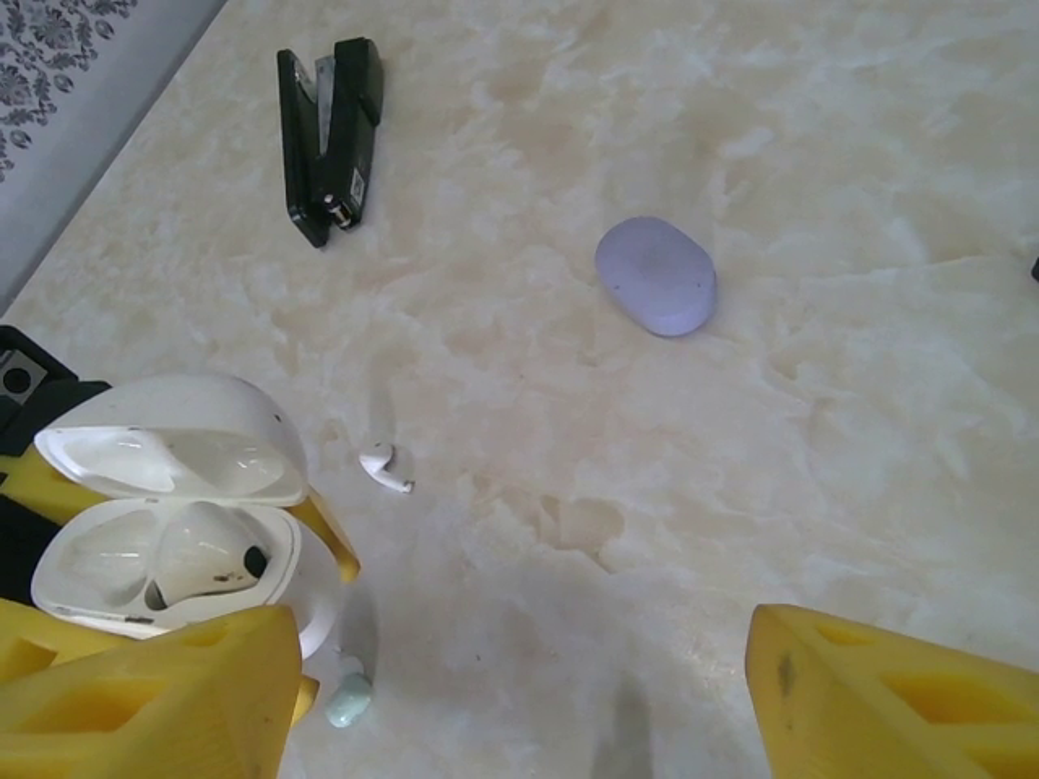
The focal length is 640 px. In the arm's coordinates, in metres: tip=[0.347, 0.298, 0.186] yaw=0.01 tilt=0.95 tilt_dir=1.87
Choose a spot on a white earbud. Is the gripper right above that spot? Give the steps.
White earbud: at (377, 458)
Where the gripper would land: (694, 670)
Offset right in the picture ≈ -0.140 m
Offset up in the picture ≈ 0.100 m
Picture right, in the arm's axes = (cos(yaw), sin(yaw)) = (cos(0.01), sin(0.01)) = (1.000, 0.010)
Picture up, in the arm's axes = (-sin(yaw), cos(yaw)) = (-0.010, 1.000)
Move = offset right × picture right + offset up × picture up = -0.140 × (1.000, 0.010) + 0.100 × (-0.010, 1.000) = (-0.141, 0.099) m
Goal = tip + move = (0.347, 0.298) + (-0.141, 0.099) = (0.206, 0.397) m
Length of the move = √((-0.141)² + 0.099²) = 0.172 m
Lined up (within 0.02 m)? 0.172 ≥ 0.02, so no
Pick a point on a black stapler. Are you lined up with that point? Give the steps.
Black stapler: at (330, 117)
Where the gripper would land: (694, 670)
Offset right in the picture ≈ -0.180 m
Offset up in the picture ≈ 0.325 m
Picture right, in the arm's axes = (cos(yaw), sin(yaw)) = (cos(0.01), sin(0.01)) = (1.000, 0.010)
Picture up, in the arm's axes = (-sin(yaw), cos(yaw)) = (-0.010, 1.000)
Move = offset right × picture right + offset up × picture up = -0.180 × (1.000, 0.010) + 0.325 × (-0.010, 1.000) = (-0.183, 0.323) m
Goal = tip + move = (0.347, 0.298) + (-0.183, 0.323) = (0.164, 0.621) m
Length of the move = √((-0.183)² + 0.323²) = 0.371 m
Lined up (within 0.02 m)? 0.371 ≥ 0.02, so no
